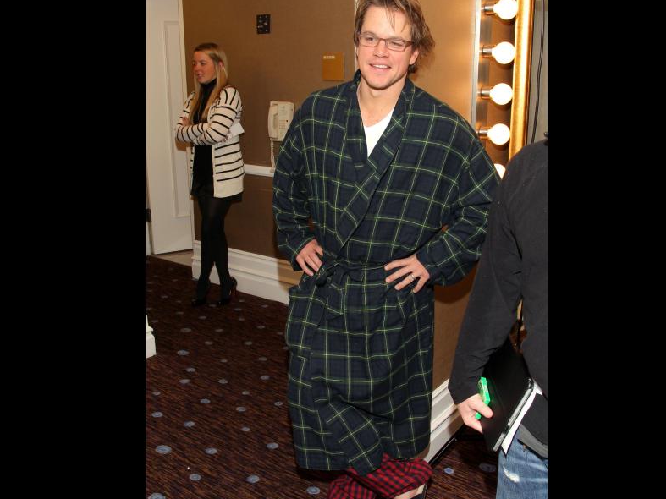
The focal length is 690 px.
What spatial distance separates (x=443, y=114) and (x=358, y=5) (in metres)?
0.38

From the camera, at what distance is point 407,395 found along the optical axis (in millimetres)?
2076

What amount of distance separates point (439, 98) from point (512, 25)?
380 mm

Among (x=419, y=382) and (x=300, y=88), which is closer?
(x=419, y=382)

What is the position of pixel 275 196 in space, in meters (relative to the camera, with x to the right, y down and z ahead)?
(-0.18, -0.17, 2.18)

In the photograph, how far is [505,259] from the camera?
50.6 inches

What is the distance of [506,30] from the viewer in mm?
2401

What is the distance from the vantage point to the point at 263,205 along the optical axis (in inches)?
181

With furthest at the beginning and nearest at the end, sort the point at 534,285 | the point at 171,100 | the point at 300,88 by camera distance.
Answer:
the point at 171,100 → the point at 300,88 → the point at 534,285

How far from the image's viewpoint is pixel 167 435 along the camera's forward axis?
287 centimetres

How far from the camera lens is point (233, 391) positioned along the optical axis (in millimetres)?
3286

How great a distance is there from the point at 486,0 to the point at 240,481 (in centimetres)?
193

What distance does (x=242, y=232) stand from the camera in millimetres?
4752

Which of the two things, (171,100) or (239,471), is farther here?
(171,100)

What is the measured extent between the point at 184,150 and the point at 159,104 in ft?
1.29

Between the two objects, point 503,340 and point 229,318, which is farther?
point 229,318

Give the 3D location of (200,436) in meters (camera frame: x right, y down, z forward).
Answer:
(-0.55, 0.78, 2.86)

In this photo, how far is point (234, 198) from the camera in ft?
14.3

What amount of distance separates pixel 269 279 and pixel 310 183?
8.72ft

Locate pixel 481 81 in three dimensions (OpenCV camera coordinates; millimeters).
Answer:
(525, -595, 2442)

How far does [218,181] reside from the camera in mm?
4221

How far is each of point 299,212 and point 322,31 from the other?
207cm

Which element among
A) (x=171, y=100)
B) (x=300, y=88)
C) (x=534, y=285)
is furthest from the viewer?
(x=171, y=100)
